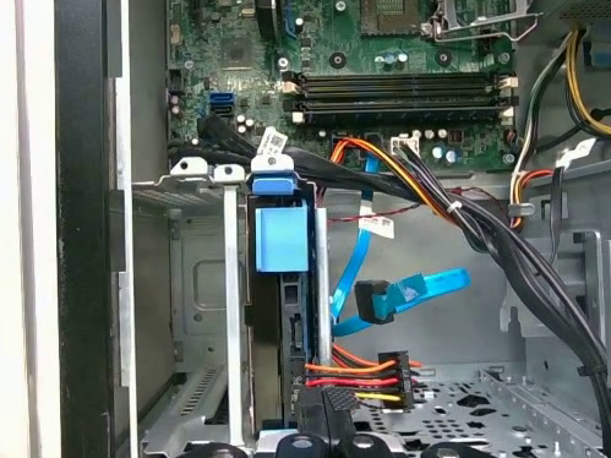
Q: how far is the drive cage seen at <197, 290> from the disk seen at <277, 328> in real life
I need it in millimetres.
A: approx. 162 millimetres
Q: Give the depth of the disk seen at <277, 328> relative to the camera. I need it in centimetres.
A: approx. 20.3 centimetres
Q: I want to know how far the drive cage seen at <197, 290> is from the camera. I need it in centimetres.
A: approx. 35.1 centimetres
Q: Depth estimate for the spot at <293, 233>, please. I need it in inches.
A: approx. 7.8 inches
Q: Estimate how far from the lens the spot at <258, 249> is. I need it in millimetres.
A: approx. 197 millimetres
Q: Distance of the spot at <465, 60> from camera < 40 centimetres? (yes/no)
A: yes
